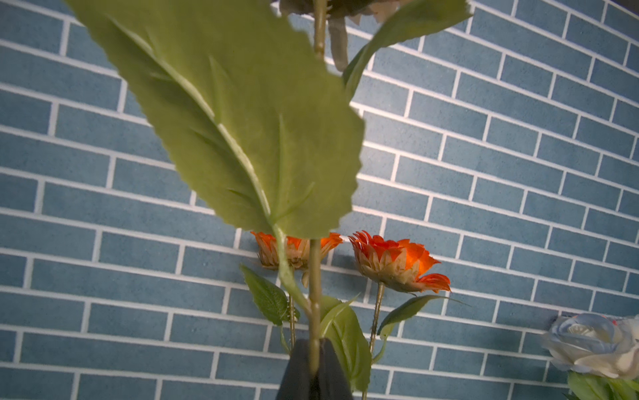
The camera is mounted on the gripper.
- What's the remaining forward stroke to the big leaf at (209, 54)?
- Approximately 6 mm.
- Work out how far left or right the big leaf at (209, 54) is from the claw.
- 26 mm to the left.
